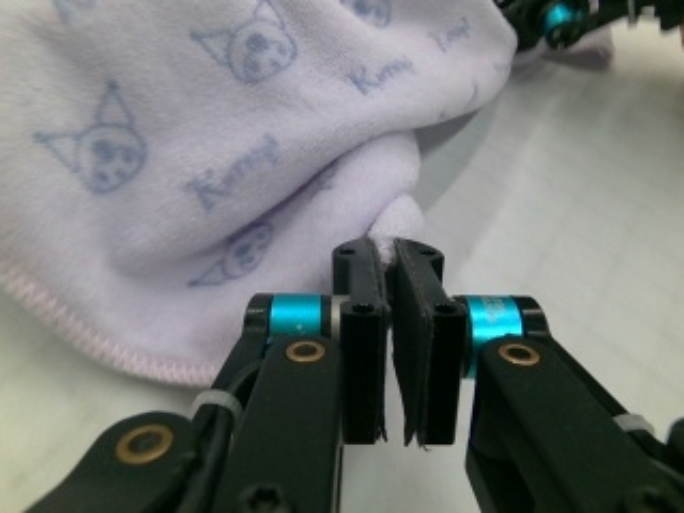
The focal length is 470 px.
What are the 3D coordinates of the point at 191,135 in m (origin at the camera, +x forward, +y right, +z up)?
(0.117, -0.038, 0.031)

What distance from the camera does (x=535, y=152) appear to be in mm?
210

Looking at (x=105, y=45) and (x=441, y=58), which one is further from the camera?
(x=441, y=58)

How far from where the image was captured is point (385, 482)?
0.391 feet

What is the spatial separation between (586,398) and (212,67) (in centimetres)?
11.1

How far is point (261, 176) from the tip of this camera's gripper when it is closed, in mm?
46

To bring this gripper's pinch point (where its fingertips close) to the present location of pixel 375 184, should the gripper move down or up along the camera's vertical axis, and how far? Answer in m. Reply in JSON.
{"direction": "up", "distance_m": 0.029}

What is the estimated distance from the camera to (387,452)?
0.406ft

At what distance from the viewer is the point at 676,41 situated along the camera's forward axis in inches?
12.11

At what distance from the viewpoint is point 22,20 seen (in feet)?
0.314

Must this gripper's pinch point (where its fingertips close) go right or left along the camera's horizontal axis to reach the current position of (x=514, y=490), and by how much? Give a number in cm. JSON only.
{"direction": "right", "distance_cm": 1.7}

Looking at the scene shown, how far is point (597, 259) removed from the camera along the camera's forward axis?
17.9cm

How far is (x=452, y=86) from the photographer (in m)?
0.174

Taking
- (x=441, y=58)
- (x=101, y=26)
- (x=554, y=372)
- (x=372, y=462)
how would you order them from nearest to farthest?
(x=554, y=372) → (x=101, y=26) → (x=372, y=462) → (x=441, y=58)

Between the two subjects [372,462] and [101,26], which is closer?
[101,26]

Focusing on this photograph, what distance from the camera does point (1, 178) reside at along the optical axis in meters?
0.094

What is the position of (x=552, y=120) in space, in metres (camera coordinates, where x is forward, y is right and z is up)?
(0.227, 0.103, 0.067)

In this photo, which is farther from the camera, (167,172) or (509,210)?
(509,210)

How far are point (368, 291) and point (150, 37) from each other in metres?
0.080

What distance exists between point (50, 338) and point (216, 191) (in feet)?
0.190

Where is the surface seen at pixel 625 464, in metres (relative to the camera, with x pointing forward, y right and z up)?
(0.051, 0.031, -0.023)

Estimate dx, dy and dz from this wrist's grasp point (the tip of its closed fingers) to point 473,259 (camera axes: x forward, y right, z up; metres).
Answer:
(0.054, 0.039, 0.006)

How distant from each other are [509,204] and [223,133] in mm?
119

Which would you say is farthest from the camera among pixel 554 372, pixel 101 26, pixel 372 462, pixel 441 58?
pixel 441 58

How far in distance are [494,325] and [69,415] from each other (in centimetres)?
10.4

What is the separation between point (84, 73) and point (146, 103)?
1.4cm

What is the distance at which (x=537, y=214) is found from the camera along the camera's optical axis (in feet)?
0.612
